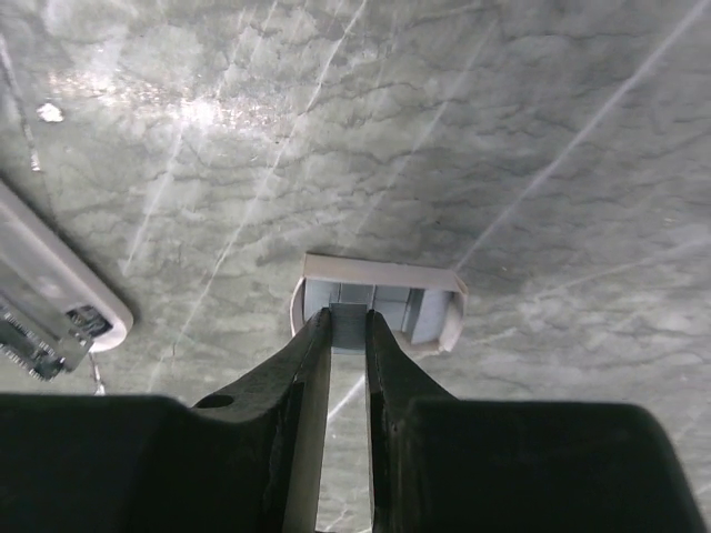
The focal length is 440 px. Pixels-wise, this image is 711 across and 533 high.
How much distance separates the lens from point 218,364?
192mm

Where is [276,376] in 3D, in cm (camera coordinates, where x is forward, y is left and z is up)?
(8.7, 1.7, -2.2)

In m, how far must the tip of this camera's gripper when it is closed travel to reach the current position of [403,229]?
0.036

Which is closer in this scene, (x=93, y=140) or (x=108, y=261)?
(x=93, y=140)

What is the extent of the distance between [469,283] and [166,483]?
14.2 cm

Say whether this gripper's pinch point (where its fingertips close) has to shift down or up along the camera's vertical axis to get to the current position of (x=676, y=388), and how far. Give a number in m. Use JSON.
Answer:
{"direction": "down", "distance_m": 0.039}

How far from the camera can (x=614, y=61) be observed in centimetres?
12.0

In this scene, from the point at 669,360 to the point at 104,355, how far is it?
0.246 metres

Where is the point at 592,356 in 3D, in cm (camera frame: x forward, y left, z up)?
(18.7, -9.9, -4.0)

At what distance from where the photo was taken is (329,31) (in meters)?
0.117

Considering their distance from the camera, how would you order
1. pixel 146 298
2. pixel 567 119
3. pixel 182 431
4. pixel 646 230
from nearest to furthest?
pixel 182 431 → pixel 567 119 → pixel 646 230 → pixel 146 298

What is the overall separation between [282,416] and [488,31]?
0.358ft

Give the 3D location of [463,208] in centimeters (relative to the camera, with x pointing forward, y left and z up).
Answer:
(14.7, -3.4, 1.9)

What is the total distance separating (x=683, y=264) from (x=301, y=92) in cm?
14.8

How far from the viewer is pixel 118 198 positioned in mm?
146

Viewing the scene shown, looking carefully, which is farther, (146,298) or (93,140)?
(146,298)

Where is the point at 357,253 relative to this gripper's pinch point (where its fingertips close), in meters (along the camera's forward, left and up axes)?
(0.008, -0.003, 0.022)

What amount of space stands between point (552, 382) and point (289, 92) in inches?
6.48

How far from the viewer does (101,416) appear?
0.033 meters

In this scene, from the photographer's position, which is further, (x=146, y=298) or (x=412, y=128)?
(x=146, y=298)

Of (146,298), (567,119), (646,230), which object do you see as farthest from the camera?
(146,298)

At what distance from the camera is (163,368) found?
0.637ft

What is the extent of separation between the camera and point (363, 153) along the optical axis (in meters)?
0.136

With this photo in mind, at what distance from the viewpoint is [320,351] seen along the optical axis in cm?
10.5

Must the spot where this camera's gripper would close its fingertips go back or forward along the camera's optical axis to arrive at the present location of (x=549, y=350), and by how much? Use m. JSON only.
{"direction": "forward", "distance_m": 0.036}

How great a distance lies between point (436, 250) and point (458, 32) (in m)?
0.070

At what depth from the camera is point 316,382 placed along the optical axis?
0.321 ft
